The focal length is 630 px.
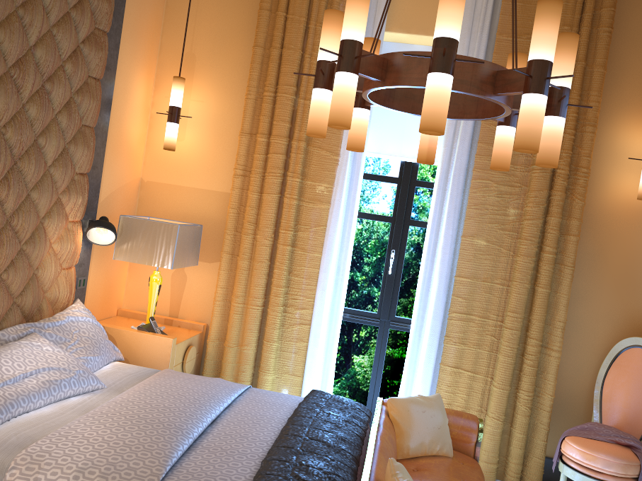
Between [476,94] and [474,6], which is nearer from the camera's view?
[476,94]

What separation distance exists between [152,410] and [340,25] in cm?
191

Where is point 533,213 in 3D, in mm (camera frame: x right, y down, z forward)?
(1404, -180, 4181)

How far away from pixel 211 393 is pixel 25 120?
5.59 feet

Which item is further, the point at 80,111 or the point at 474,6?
the point at 474,6

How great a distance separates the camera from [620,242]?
4320 millimetres

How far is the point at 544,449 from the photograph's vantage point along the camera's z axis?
420cm

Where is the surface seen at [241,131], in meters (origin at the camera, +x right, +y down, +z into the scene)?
(-0.57, -0.78, 4.48)

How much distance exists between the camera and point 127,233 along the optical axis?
4093 mm

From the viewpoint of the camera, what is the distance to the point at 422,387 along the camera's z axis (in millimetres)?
4354

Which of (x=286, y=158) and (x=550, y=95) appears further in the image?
(x=286, y=158)

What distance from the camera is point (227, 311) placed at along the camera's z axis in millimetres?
4572

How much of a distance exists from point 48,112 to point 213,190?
1.56m

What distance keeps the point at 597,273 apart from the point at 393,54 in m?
2.70

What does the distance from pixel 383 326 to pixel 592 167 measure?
186cm

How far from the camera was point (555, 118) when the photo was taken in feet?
8.26

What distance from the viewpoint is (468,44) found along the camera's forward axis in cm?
434

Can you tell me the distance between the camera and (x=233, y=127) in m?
4.70

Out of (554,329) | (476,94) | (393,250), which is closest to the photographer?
(476,94)

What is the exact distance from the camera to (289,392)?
14.9 ft

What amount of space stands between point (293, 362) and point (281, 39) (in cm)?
230

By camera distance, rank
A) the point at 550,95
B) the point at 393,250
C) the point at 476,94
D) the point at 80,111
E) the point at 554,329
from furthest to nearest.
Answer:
the point at 393,250, the point at 554,329, the point at 80,111, the point at 550,95, the point at 476,94

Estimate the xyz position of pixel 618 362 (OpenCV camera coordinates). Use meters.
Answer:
(1.97, 0.81, 4.20)
